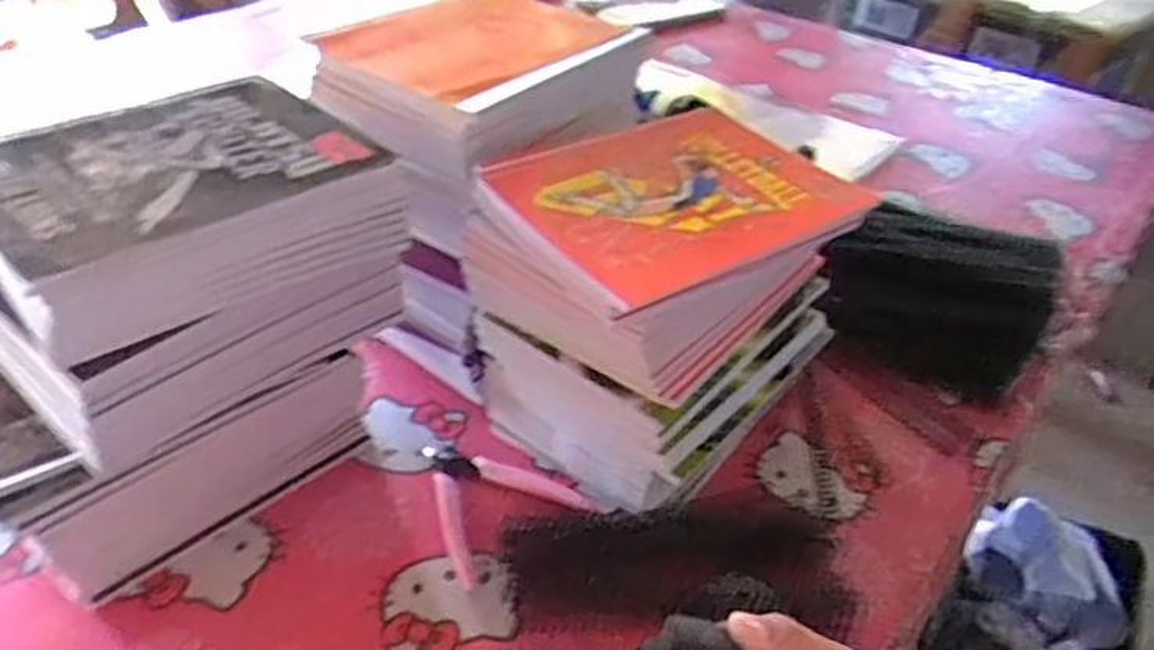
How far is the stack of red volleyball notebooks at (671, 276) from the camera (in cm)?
55.8
